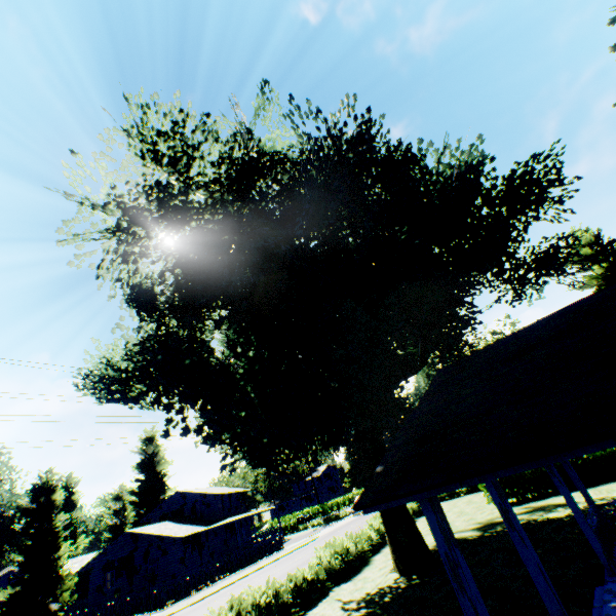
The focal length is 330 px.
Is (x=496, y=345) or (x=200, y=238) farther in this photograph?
(x=200, y=238)

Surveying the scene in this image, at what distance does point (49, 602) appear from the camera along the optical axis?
35.2 meters

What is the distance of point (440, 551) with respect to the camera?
13.1 feet

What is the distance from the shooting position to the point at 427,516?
4.17 metres

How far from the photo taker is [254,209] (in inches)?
520

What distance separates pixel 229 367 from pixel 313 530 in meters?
45.9

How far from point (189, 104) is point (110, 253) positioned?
7.83 meters

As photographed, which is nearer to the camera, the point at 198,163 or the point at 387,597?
the point at 387,597

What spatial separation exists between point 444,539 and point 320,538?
3832 centimetres

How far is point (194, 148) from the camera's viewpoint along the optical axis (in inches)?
606

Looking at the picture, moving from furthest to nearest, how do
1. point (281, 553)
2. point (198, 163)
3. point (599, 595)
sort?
1. point (281, 553)
2. point (198, 163)
3. point (599, 595)

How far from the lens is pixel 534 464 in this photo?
3154 millimetres

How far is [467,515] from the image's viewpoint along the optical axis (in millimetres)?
21664

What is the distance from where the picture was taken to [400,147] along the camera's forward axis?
1836cm

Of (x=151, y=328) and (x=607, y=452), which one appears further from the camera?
(x=607, y=452)

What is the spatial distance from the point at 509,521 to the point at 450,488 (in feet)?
10.5

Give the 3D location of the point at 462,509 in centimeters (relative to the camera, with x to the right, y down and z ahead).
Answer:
(1139, 1485, 2439)

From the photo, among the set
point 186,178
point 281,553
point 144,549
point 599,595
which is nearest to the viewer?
point 599,595

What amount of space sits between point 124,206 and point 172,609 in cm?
2764

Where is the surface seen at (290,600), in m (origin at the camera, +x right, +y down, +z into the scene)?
(-0.76, 12.05, 13.58)

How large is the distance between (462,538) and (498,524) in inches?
84.3

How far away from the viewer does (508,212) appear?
17.9 m

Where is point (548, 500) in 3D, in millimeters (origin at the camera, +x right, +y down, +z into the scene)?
(13446, 10721, 18509)
